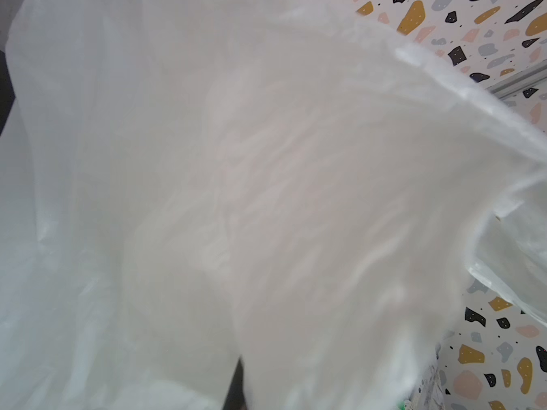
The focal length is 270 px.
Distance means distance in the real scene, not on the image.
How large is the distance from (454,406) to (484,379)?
0.101m

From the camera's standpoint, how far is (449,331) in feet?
2.276

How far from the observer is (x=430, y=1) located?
458 mm

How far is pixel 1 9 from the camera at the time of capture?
0.859 ft

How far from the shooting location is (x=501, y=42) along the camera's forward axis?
0.554 meters

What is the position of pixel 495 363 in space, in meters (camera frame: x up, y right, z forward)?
(-0.326, 0.487, 0.625)

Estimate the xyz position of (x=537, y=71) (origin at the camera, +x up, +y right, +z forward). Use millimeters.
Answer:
(267, 564, 615)

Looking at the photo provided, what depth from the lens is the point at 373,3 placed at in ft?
1.483

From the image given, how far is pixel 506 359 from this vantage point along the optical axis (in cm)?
61.3

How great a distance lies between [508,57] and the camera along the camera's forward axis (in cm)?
59.2

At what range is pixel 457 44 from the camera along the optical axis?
1.797ft

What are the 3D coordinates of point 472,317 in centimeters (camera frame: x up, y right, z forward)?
(-24.7, 46.7, 66.4)

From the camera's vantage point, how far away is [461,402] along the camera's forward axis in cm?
66.0

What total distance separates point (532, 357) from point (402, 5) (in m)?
0.688
